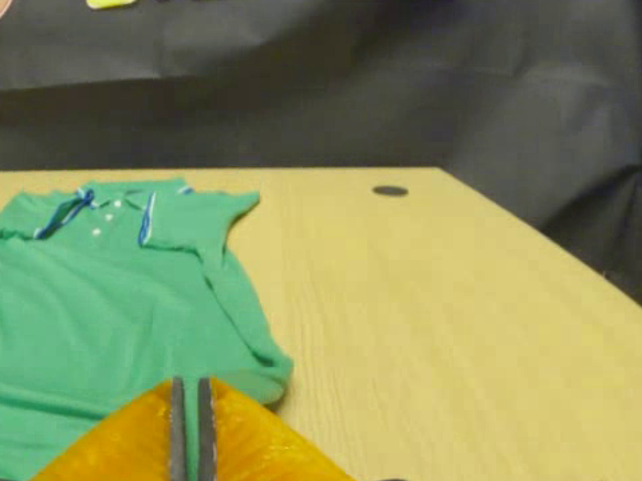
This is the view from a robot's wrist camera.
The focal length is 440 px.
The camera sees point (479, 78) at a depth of 68 centimetres.
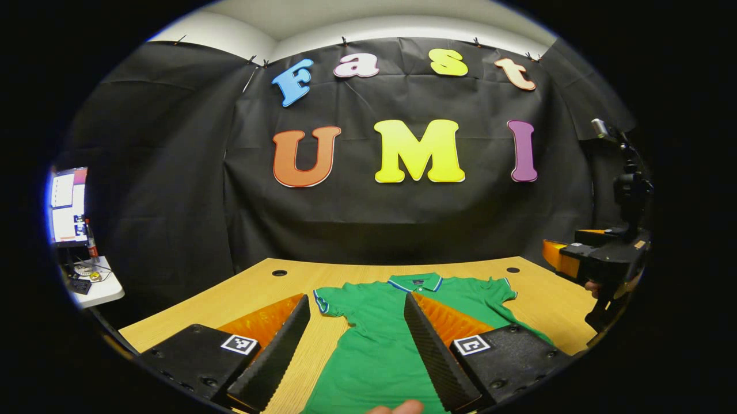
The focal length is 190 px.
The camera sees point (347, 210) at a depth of 68 centimetres.
